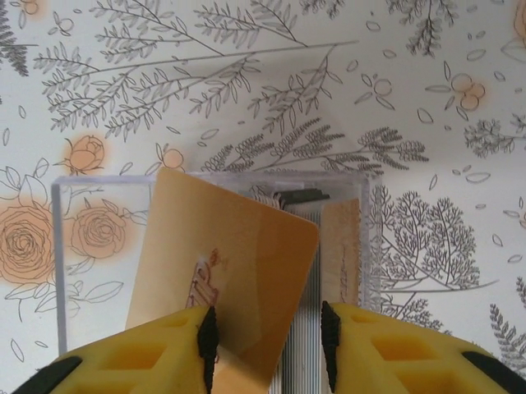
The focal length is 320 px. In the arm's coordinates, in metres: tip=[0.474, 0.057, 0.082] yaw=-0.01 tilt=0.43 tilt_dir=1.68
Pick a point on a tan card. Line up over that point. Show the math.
Tan card: pixel (222, 249)
Spot straight below the gripper: (269, 318)
Error right in the picture ≈ -0.014 m
Error up in the picture ≈ 0.020 m
Picture right, in the arm's axes = (cos(yaw), sin(yaw)) = (cos(-0.01), sin(-0.01)) = (1.000, -0.010)
Picture up, in the arm's axes = (-sin(yaw), cos(yaw)) = (0.010, 1.000)
Move = error right × picture right + error up × picture up = -0.014 × (1.000, -0.010) + 0.020 × (0.010, 1.000) = (-0.014, 0.020) m
Target = tip + move = (0.474, 0.057) + (-0.014, 0.020) = (0.460, 0.077) m
Length of the move = √((-0.014)² + 0.020²) = 0.024 m
Lined up before moving (within 0.02 m)? 0.024 ≥ 0.02, so no
